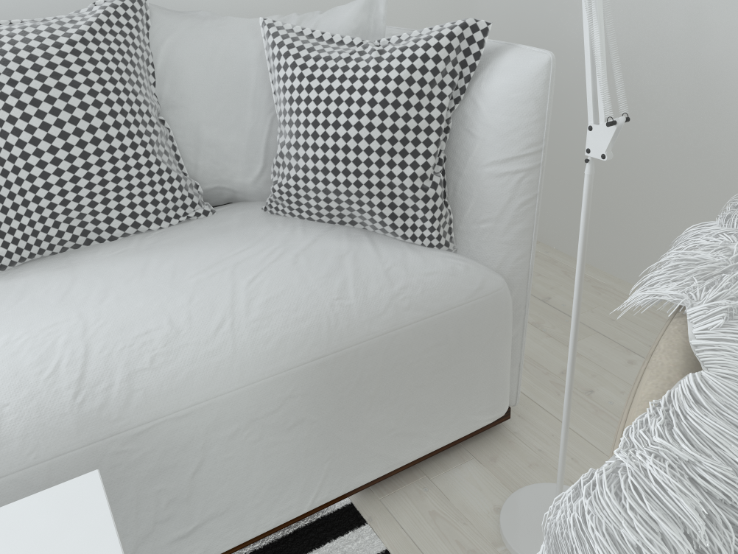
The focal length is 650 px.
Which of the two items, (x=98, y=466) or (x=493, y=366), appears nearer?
(x=98, y=466)

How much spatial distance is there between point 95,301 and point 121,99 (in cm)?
42

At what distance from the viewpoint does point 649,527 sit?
374 mm

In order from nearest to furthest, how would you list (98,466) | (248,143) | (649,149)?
(98,466) → (248,143) → (649,149)

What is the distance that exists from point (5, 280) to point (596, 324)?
54.6 inches

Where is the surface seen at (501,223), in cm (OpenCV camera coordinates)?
(25, -10, 122)

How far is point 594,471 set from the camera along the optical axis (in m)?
0.41

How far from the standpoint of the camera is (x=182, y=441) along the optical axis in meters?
0.97

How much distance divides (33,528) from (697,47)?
5.36ft

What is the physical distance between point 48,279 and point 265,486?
514 millimetres

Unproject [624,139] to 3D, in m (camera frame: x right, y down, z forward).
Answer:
(0.70, -0.38, 1.80)

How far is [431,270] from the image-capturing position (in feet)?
3.88

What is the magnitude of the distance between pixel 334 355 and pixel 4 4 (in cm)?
122

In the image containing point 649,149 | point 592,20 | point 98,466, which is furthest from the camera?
point 649,149

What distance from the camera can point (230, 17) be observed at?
1433mm

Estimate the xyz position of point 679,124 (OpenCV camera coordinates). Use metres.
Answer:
(0.78, -0.38, 1.64)

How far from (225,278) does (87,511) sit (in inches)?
22.0

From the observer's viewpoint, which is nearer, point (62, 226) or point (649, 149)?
point (62, 226)

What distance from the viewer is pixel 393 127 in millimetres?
1173

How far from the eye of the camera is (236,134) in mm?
1388

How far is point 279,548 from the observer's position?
1.16 meters

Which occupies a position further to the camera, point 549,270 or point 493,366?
point 549,270

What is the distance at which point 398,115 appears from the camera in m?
1.17
